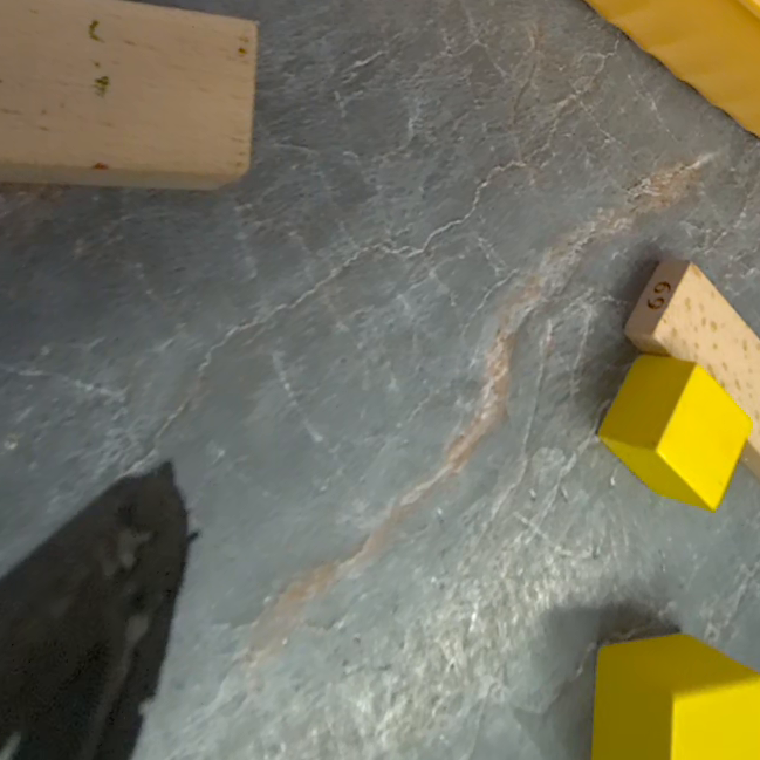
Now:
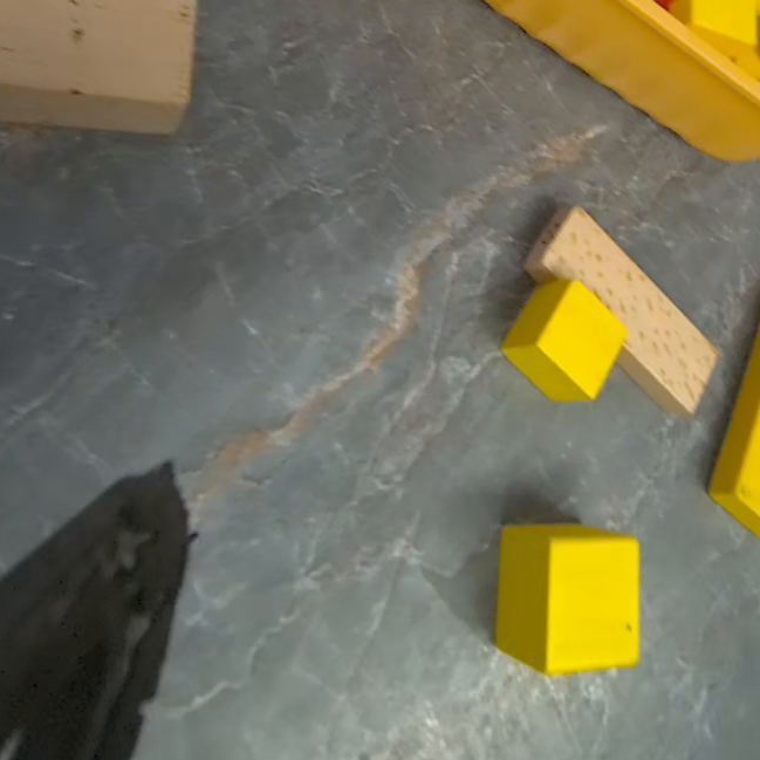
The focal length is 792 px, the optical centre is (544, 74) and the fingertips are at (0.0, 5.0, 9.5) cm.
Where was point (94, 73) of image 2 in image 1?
[123, 138]
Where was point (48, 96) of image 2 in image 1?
[61, 170]
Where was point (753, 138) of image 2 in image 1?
out of view
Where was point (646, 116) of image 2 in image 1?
[759, 141]
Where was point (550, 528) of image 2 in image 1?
[652, 645]
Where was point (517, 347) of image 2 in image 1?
[626, 443]
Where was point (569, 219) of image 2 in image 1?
[682, 279]
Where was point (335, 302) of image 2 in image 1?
[414, 393]
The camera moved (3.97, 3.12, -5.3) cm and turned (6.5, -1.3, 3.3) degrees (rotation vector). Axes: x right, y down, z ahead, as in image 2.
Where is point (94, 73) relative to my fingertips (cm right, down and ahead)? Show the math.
Same point in image 1: (123, 138)
Lens distortion: small
With the camera's turn undone = (123, 138) rotated by (-6.5, 1.3, -3.3) degrees = (146, 252)
Parallax in y = 252 − 73 = 179 px
Pixels from centre = 252 − 74 = 178 px
Depth = (focal length × move down − pixels from centre × move ahead) ÷ parallax = (792 × 3.12 − 178 × (-5.3)) ÷ 179 = (2471.04 − (-943.4)) ÷ 179 = 3414.44 ÷ 179 = 19.1 cm
Right of the camera = (x − centre x) × depth ÷ focal length = (94 − 544) × 19.1 ÷ 792 = -10.9 cm
Down from the camera = (y − centre y) × depth ÷ focal length = (73 − 74) × 19.1 ÷ 792 = 0.0 cm
Offset = (right, down, depth) − fingertips = (-10.9, 0.0, 19.1) − (0.0, 5.0, 9.5) = (-10.9, -5.0, 9.6) cm
Between the fingers? no
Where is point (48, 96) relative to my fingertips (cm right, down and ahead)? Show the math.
Same point in image 1: (61, 170)
Lens distortion: small
With the camera's turn undone = (61, 170) rotated by (-6.5, 1.3, -3.3) degrees = (84, 289)
Parallax in y = 289 − 96 = 193 px
Pixels from centre = 289 − 74 = 215 px
Depth = (focal length × move down − pixels from centre × move ahead) ÷ parallax = (792 × 3.12 − 215 × (-5.3)) ÷ 193 = (2471.04 − (-1139.5)) ÷ 193 = 3610.54 ÷ 193 = 18.7 cm
Right of the camera = (x − centre x) × depth ÷ focal length = (48 − 544) × 18.7 ÷ 792 = -11.7 cm
Down from the camera = (y − centre y) × depth ÷ focal length = (96 − 74) × 18.7 ÷ 792 = 0.5 cm
Offset = (right, down, depth) − fingertips = (-11.7, 0.5, 18.7) − (0.0, 5.0, 9.5) = (-11.7, -4.5, 9.2) cm
Between the fingers? no
